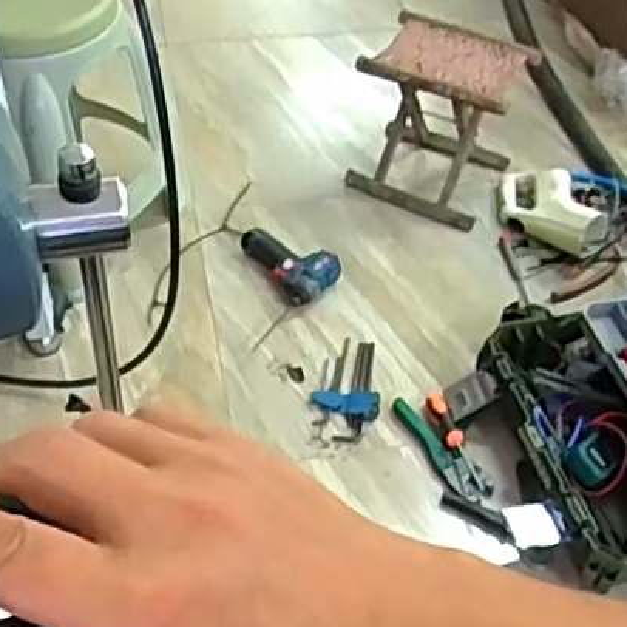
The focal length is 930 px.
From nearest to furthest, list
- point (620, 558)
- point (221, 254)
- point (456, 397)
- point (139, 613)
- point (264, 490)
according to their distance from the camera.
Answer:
point (139, 613)
point (264, 490)
point (620, 558)
point (456, 397)
point (221, 254)

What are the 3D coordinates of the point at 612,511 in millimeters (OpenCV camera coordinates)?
(439, 292, 1385)

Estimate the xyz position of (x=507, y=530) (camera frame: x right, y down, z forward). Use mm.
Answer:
(277, 311, 1341)

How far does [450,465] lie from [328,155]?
891 mm

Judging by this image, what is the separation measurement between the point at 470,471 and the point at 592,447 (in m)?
0.184

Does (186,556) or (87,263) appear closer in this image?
(186,556)

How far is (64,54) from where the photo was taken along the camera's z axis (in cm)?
149.6

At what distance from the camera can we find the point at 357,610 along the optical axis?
0.775ft

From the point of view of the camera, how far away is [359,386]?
1589 mm

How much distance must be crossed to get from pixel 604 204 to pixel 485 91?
379mm

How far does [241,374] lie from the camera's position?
160.1cm

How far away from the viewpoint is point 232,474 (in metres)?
0.247

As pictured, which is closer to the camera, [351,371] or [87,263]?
[87,263]

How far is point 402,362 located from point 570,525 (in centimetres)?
43.5

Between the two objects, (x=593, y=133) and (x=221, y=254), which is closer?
(x=221, y=254)

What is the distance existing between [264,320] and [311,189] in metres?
0.402

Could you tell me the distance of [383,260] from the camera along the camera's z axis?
72.48 inches

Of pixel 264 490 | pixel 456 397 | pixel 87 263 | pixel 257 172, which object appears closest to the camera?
pixel 264 490

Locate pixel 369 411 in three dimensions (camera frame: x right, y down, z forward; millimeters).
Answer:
(93, 162, 1548)

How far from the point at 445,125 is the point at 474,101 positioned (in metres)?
0.304

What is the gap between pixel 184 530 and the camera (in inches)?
8.80

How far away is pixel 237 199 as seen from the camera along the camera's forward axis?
1960 mm

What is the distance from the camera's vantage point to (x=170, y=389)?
5.325 feet
